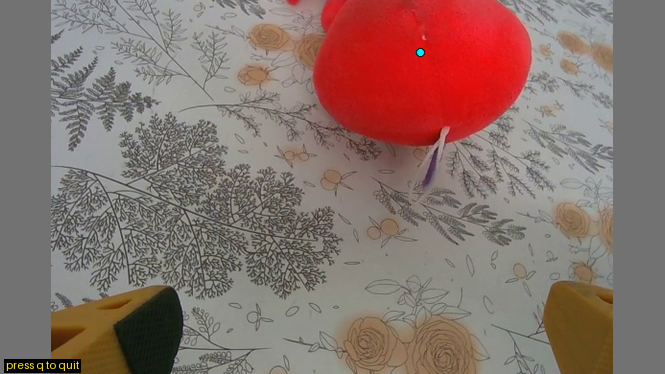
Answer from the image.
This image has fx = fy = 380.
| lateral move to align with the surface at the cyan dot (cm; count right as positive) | +3.0 |
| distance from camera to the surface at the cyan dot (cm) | 18.6 |
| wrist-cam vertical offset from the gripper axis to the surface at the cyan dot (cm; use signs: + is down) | -4.1 |
